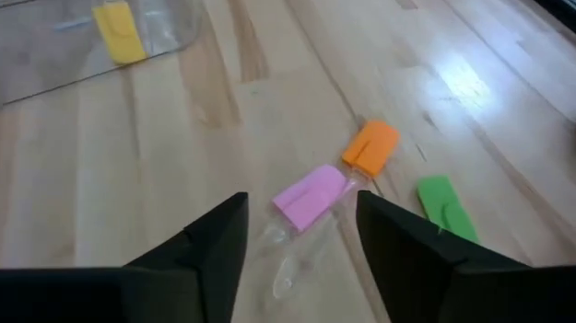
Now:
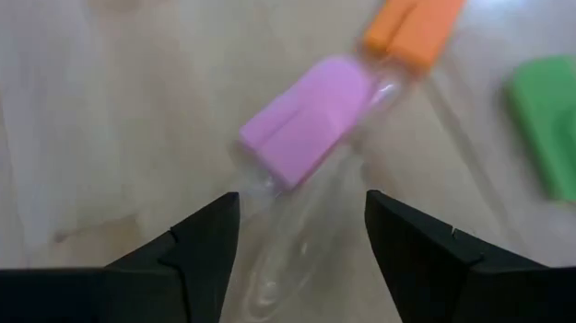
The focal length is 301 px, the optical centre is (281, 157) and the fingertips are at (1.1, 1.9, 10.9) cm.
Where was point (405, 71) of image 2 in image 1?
[362, 176]
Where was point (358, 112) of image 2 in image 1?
[337, 195]
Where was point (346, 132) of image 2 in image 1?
[330, 206]
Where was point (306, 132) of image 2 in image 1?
[309, 203]
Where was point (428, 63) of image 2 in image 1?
[373, 174]
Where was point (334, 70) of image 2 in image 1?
[326, 171]
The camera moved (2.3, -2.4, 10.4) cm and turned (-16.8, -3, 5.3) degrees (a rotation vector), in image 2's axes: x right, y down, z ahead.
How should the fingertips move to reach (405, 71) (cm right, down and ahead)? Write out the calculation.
In image 1: (362, 176)
Lens distortion: small
With the camera's turn undone = (362, 176) rotated by (16.8, 3, -5.3) degrees = (379, 77)
Disparity in x = 379 − 405 = -26 px
Pixels from centre = 379 − 281 = 98 px
Depth = (focal length × move right − pixels from centre × move ahead) / disparity = (301 × 2.3 − 98 × 10.4) / (-26) = (692.3 − 1019.2) / (-26) = -326.9 / (-26) = 12.6 cm
Right of the camera = (x − centre x) × depth / focal length = (405 − 281) × 12.6 / 301 = 5.2 cm
Down from the camera = (y − centre y) × depth / focal length = (71 − 157) × 12.6 / 301 = -3.6 cm
Offset = (right, down, depth) − fingertips = (5.2, -3.6, 12.6) − (1.1, 1.9, 10.9) = (4.1, -5.5, 1.7) cm
Would closing now pinch that exact spot? no
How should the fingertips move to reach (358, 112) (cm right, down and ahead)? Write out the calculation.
In image 1: (337, 195)
Lens distortion: small, but there's too little parallax to triangulate reliably
Depth ≈ 12.5 cm
Right of the camera = (x − centre x) × depth / focal length = (358 − 281) × 12.5 / 301 = 3.2 cm
Down from the camera = (y − centre y) × depth / focal length = (112 − 157) × 12.5 / 301 = -1.9 cm
Offset = (right, down, depth) − fingertips = (3.2, -1.9, 12.5) − (1.1, 1.9, 10.9) = (2.1, -3.8, 1.6) cm
Would closing now pinch that exact spot? no
